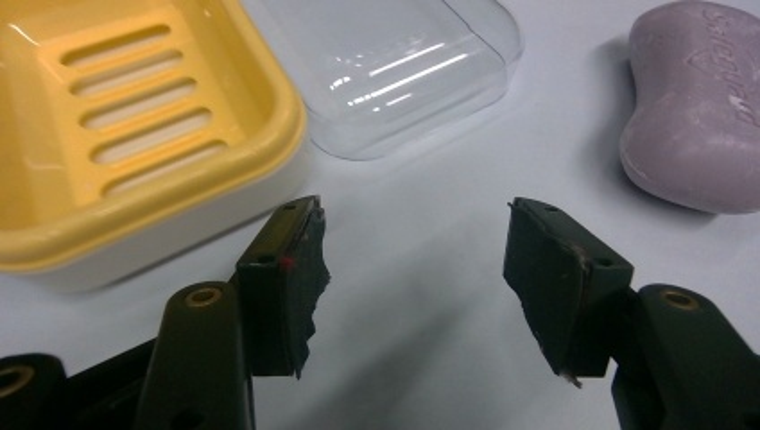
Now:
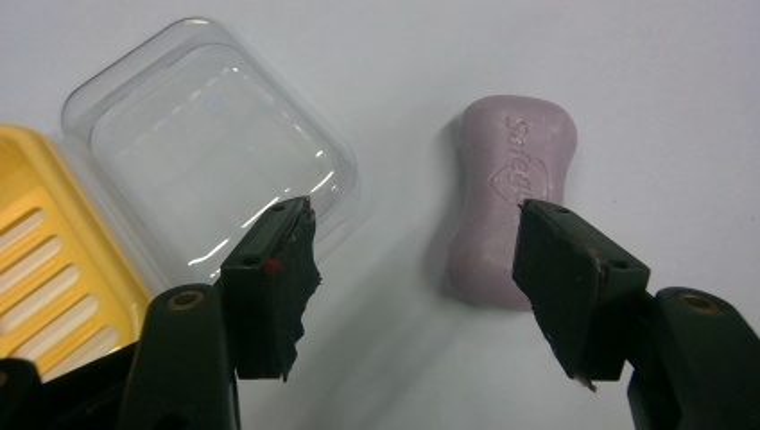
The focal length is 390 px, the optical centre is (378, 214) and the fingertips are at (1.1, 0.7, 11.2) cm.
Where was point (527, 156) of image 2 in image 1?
[731, 45]
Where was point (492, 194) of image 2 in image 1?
[692, 70]
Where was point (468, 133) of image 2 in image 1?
[651, 28]
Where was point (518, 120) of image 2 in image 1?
[717, 14]
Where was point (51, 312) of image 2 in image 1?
[151, 116]
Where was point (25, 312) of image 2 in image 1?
[118, 113]
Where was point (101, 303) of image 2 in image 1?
[214, 117]
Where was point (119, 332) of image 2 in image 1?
[227, 147]
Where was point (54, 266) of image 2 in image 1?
[168, 75]
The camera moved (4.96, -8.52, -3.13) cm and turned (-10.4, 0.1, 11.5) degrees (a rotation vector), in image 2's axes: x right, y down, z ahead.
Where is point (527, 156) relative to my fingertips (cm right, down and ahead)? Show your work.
In image 1: (731, 45)
Lens distortion: small
Without the rotation = (731, 45) rotated by (10.4, -0.1, -11.5) degrees = (720, -126)
Shift in y = -126 − 156 = -282 px
Pixels from centre = -126 − 214 = -340 px
Depth = (focal length × move down − pixels from centre × move ahead) ÷ shift = (390 × (-8.52) − (-340) × (-3.13)) ÷ (-282) = (-3322.8 − 1064.2) ÷ (-282) = -4387 ÷ (-282) = 15.6 cm
Right of the camera = (x − centre x) × depth ÷ focal length = (527 − 378) × 15.6 ÷ 390 = 6.0 cm
Down from the camera = (y − centre y) × depth ÷ focal length = (156 − 214) × 15.6 ÷ 390 = -2.3 cm
From the fingertips = (right, down, depth) − fingertips = (6.0, -2.3, 15.6) − (1.1, 0.7, 11.2) = (4.9, -3.0, 4.4) cm
If I closed now, would that point be between the fingertips? no
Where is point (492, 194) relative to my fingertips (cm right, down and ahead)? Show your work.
In image 1: (692, 70)
Lens distortion: small
Without the rotation = (692, 70) rotated by (10.4, -0.1, -11.5) degrees = (678, -86)
Shift in y = -86 − 194 = -280 px
Pixels from centre = -86 − 214 = -300 px
Depth = (focal length × move down − pixels from centre × move ahead) ÷ shift = (390 × (-8.52) − (-300) × (-3.13)) ÷ (-280) = (-3322.8 − 939) ÷ (-280) = -4261.8 ÷ (-280) = 15.2 cm
Right of the camera = (x − centre x) × depth ÷ focal length = (492 − 378) × 15.2 ÷ 390 = 4.4 cm
Down from the camera = (y − centre y) × depth ÷ focal length = (194 − 214) × 15.2 ÷ 390 = -0.8 cm
From the fingertips = (right, down, depth) − fingertips = (4.4, -0.8, 15.2) − (1.1, 0.7, 11.2) = (3.3, -1.5, 4.0) cm
If I closed now, would that point be between the fingertips? no
